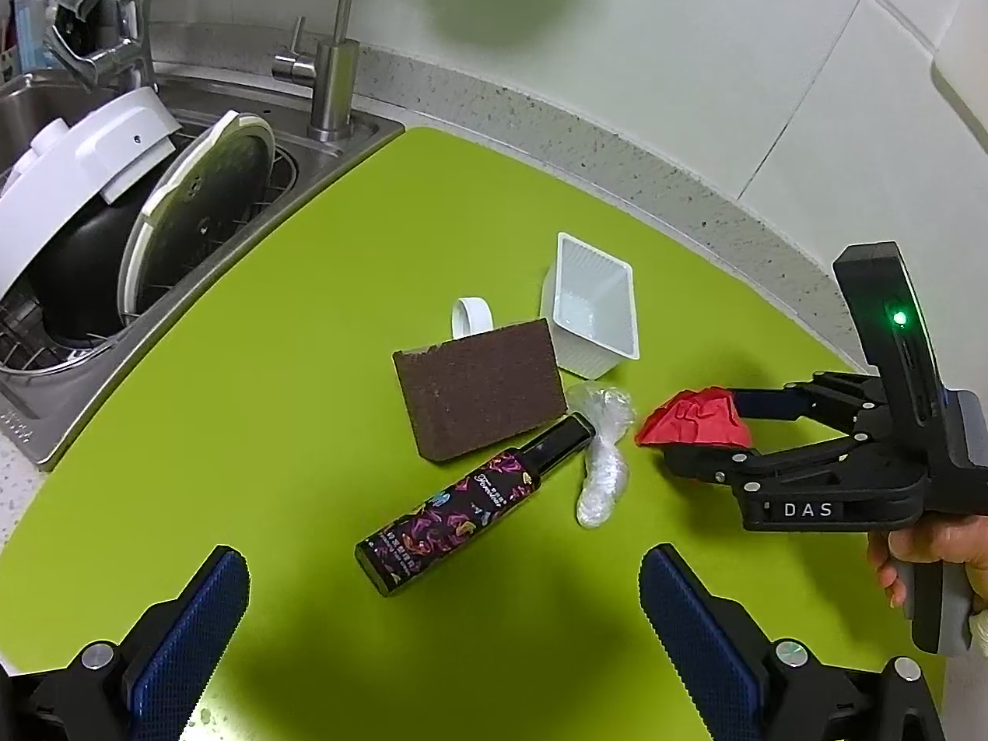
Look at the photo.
Q1. Is the brown sponge too big across to fit between gripper fingers set to 10 centimeters?
A1. no

Q2. For the brown sponge to reach the dark floral bottle, which vertical direction in the image does it need to move?
A2. down

Q3. Would a 1 centimeter gap between the fingers be too small for the dark floral bottle?
A3. yes

